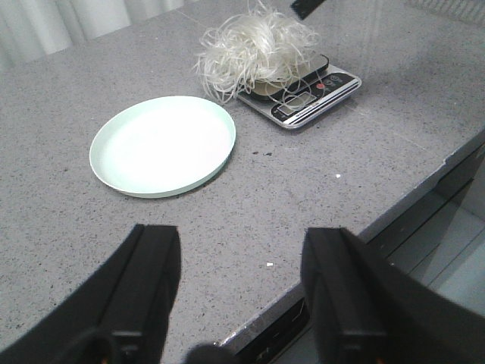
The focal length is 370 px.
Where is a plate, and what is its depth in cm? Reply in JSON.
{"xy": [167, 144], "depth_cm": 48.7}
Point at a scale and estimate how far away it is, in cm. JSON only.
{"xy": [293, 105], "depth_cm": 49.5}
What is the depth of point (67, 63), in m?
0.68
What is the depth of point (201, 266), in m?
0.36
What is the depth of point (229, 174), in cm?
44.4
